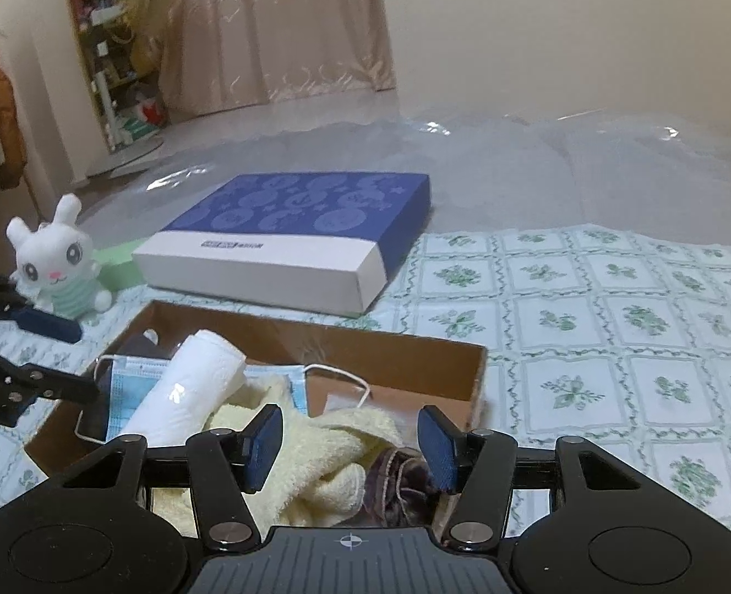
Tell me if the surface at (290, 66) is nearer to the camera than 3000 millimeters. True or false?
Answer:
True.
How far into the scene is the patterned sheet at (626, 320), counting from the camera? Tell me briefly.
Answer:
Approximately 345 millimeters.
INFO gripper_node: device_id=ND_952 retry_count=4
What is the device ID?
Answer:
ND_952
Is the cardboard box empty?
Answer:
No, it has things in it.
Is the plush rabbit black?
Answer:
No, it's white.
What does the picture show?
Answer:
Black gripper fingers are in front of an open cardboard box holding cloth, a face mask and a white roll, with a blue-and-white box and a plush rabbit behind it on a floral sheet.
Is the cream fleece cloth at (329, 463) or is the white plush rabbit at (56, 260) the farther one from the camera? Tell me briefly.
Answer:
I'd go with the white plush rabbit.
